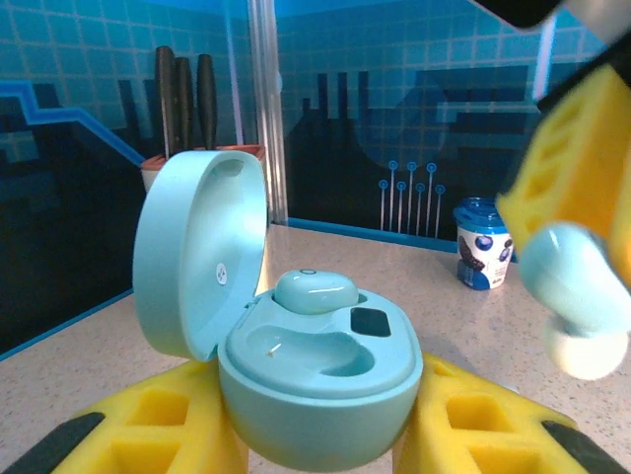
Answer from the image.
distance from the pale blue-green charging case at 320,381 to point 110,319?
Just about 52.5 centimeters.

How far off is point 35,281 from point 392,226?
Straight line: 59.9 centimeters.

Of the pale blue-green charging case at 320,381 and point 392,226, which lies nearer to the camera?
Going with the pale blue-green charging case at 320,381.

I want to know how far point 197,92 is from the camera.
45.4 centimeters, roughly.

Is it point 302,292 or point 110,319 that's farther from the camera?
Point 110,319 sits farther back.

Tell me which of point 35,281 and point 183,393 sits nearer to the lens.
The closer one is point 183,393.

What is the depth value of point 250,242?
I'd estimate 10.6 centimeters.

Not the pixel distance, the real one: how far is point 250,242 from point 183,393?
Straight line: 4.8 centimeters.

